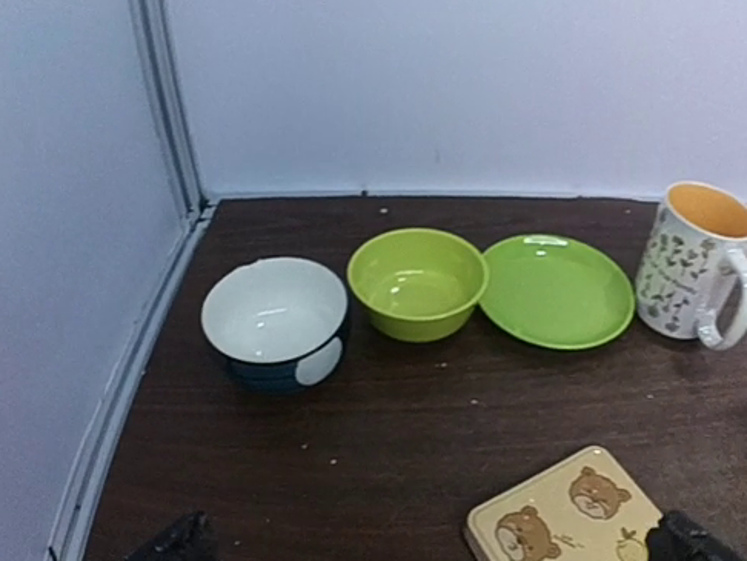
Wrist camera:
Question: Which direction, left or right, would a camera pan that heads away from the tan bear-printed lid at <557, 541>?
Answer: Left

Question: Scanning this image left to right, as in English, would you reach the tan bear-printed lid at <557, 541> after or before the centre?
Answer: After

